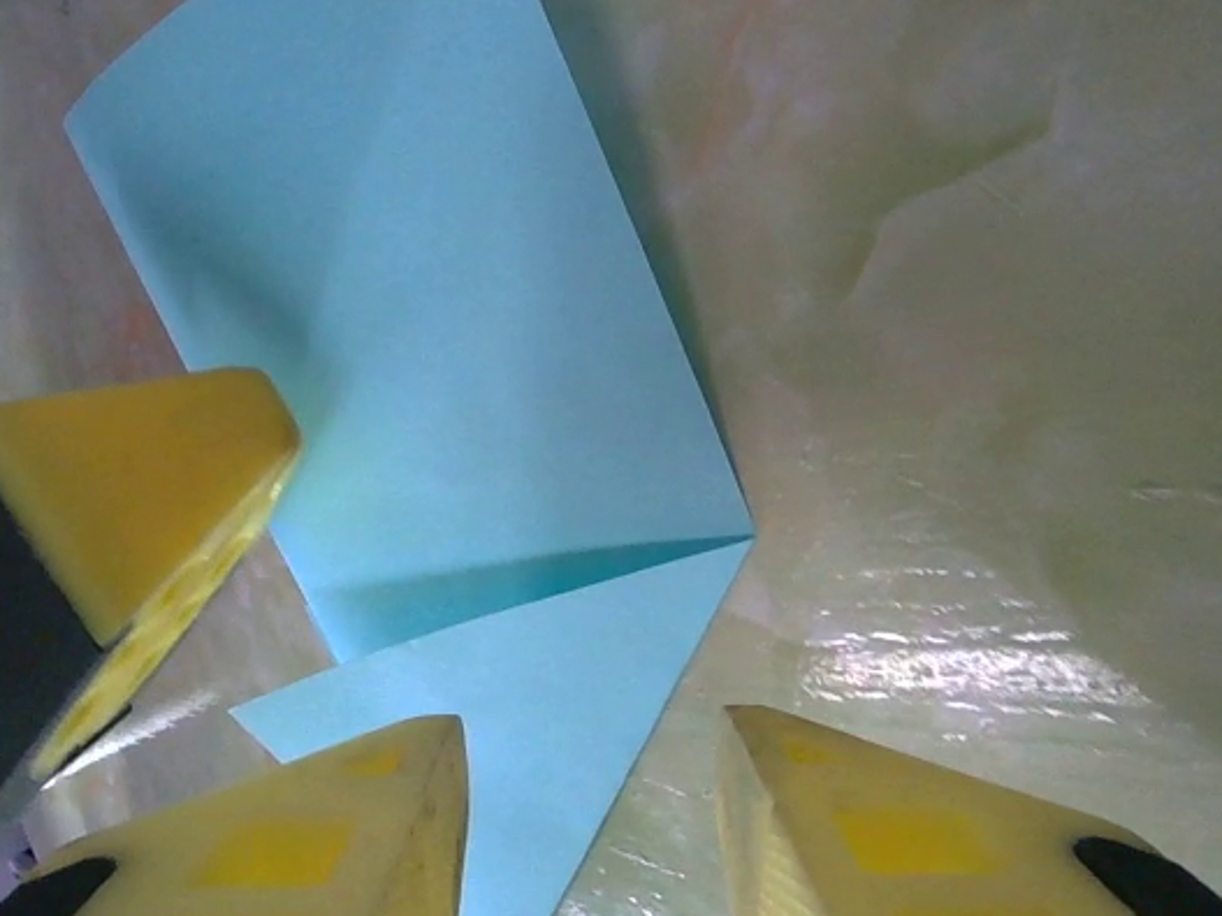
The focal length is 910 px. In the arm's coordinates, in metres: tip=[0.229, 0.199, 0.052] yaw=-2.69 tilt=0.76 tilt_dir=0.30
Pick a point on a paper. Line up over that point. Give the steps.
Paper: pixel (344, 161)
Going straight down, the gripper lands at: (798, 593)
Offset right in the picture ≈ -0.074 m
Offset up in the picture ≈ 0.055 m
Picture right, in the arm's axes = (cos(yaw), sin(yaw)) = (cos(-2.69), sin(-2.69)) = (-0.900, -0.436)
Picture up, in the arm's axes = (-sin(yaw), cos(yaw)) = (0.436, -0.900)
Move = offset right * picture right + offset up * picture up = -0.074 * (-0.900, -0.436) + 0.055 * (0.436, -0.900) = (0.091, -0.017) m
New position = tip + move = (0.229, 0.199) + (0.091, -0.017) = (0.320, 0.182) m
Length of the move = sqrt(0.091^2 + (-0.017)^2) = 0.093 m
Lined up before the move (within 0.02 m)? 0.093 >= 0.02, so no
